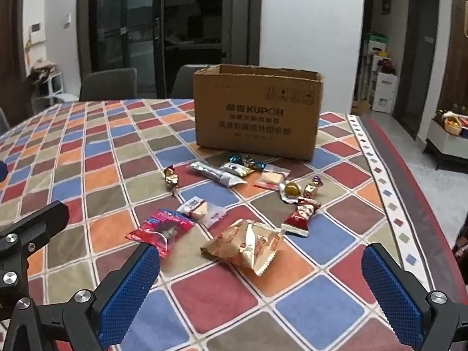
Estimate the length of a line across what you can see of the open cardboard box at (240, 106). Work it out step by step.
Actual size ≈ 22.9 cm
Opposite edges: (193, 100), (319, 117)
Size in the image = sqrt((319 - 193)^2 + (117 - 100)^2) = 127 px
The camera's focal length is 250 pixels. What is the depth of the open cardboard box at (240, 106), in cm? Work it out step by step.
Depth = focal length * actual size / size in the image = 250 * 22.9 / 127 = 45.1 cm
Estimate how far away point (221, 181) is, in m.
0.381
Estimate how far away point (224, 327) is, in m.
0.192
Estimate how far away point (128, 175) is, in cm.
39.7
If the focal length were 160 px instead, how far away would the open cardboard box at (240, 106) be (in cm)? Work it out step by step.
Depth = focal length * actual size / size in the image = 160 * 22.9 / 127 = 28.9 cm
